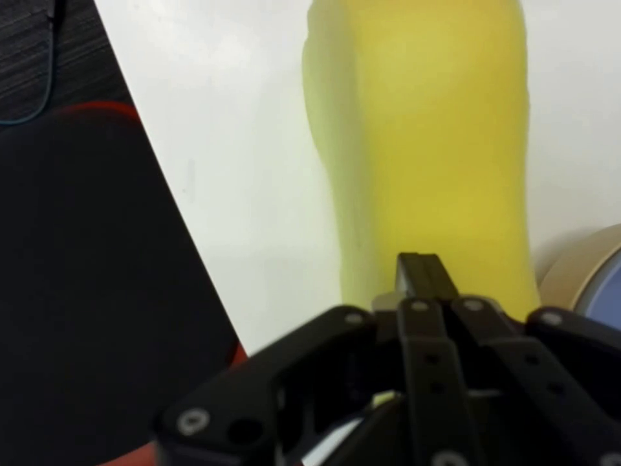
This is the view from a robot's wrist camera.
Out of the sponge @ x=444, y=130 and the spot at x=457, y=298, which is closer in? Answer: The spot at x=457, y=298
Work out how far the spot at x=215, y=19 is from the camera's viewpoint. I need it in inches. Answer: 10.8 in
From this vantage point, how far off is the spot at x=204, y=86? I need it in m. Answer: 0.280 m
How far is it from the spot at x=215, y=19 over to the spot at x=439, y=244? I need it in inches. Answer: 7.6 in
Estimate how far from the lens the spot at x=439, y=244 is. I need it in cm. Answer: 17.1 cm
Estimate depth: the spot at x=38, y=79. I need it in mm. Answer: 948 mm
